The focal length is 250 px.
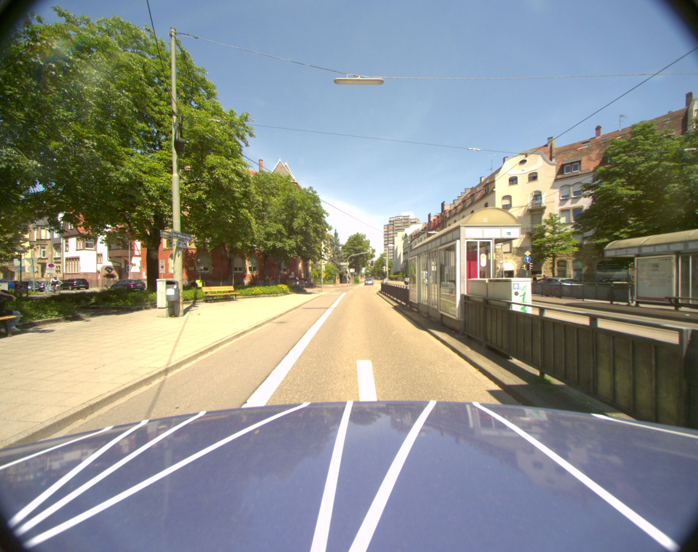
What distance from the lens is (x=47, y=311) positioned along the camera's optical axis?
7320 millimetres

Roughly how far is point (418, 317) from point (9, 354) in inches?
403

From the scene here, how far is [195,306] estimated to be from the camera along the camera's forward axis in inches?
483

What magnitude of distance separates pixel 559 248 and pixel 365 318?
33.9 meters

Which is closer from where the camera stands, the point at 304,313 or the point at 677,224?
the point at 304,313

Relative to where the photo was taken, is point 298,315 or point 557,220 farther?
point 557,220

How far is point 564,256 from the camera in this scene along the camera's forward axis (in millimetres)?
34156

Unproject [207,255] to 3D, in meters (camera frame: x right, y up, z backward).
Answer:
(-18.79, 3.08, -32.21)

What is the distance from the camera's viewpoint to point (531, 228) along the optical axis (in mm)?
36391

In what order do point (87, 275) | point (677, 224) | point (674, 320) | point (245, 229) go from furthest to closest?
point (87, 275) → point (677, 224) → point (245, 229) → point (674, 320)

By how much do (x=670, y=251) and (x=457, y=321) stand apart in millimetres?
9110

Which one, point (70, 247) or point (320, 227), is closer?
point (320, 227)

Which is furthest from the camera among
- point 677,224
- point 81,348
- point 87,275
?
point 87,275

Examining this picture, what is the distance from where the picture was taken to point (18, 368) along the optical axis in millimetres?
4172

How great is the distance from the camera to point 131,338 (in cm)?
624

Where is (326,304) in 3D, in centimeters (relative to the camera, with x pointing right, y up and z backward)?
(-153, -160, -1550)

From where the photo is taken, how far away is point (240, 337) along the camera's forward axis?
22.2 feet

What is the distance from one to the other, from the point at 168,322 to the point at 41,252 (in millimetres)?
62886

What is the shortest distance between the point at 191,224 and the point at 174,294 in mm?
10293

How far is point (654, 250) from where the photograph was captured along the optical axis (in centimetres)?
881

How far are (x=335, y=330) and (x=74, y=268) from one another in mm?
58700

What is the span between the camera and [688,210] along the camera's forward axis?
15.2 metres

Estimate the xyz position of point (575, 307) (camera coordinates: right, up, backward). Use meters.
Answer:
(10.41, -1.35, -11.35)
